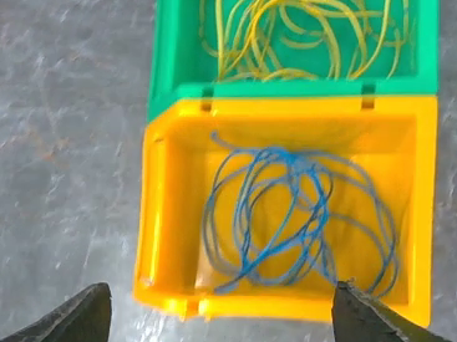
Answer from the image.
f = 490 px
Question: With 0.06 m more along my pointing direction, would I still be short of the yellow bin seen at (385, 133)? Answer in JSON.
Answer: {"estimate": true}

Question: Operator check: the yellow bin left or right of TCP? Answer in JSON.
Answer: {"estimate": "right"}

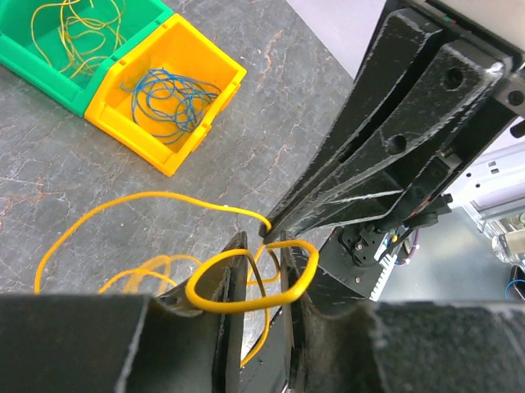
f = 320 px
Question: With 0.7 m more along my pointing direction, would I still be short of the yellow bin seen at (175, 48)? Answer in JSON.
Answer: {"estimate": false}

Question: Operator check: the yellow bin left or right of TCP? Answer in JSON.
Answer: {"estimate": "left"}

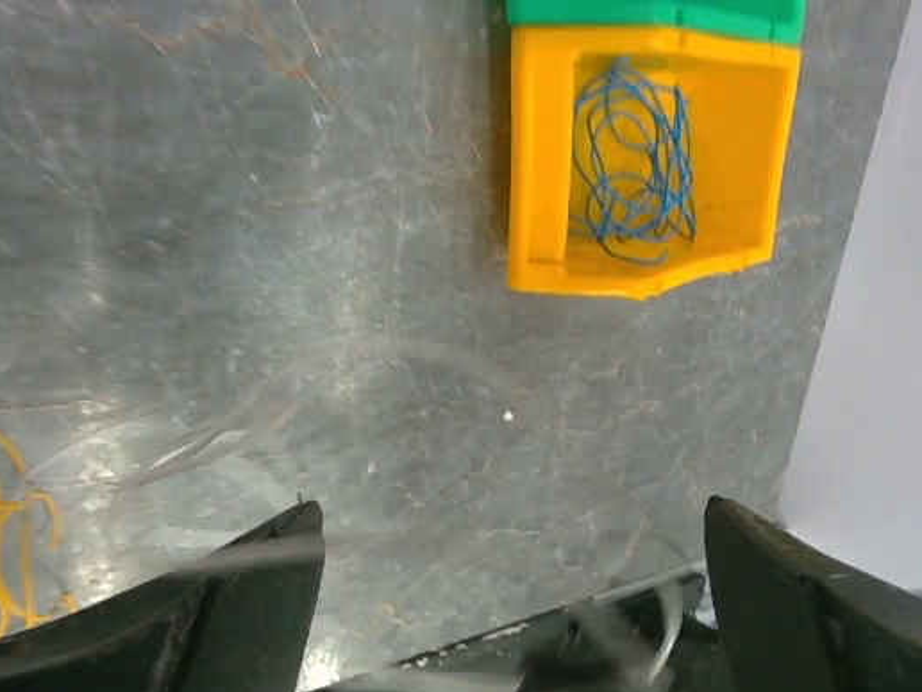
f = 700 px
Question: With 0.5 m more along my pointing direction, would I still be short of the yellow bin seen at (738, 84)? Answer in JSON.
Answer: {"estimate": false}

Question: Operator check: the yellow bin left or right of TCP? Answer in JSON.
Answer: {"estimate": "right"}

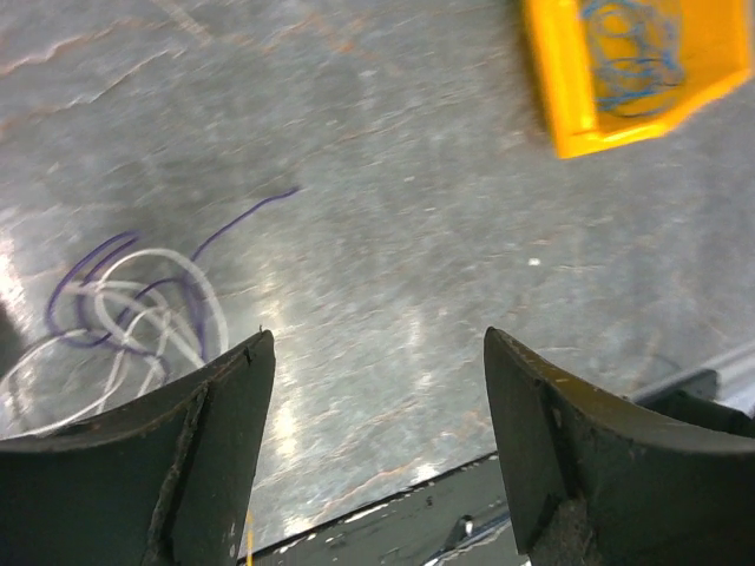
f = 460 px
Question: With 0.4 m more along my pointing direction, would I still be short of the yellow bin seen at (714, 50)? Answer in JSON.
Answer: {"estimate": false}

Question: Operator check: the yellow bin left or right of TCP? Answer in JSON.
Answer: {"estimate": "right"}

